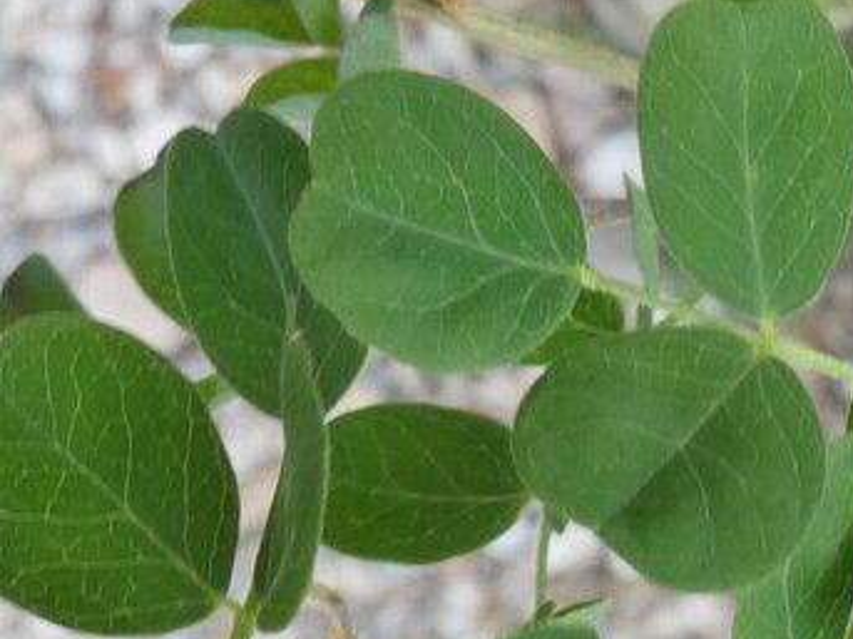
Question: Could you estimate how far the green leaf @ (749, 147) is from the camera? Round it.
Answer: 17 centimetres

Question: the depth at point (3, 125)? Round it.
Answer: 55 centimetres

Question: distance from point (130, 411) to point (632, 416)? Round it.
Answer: 3 centimetres

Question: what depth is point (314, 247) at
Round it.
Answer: 17 centimetres

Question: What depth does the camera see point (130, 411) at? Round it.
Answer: 17 centimetres

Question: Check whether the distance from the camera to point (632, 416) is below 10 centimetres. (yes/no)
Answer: No

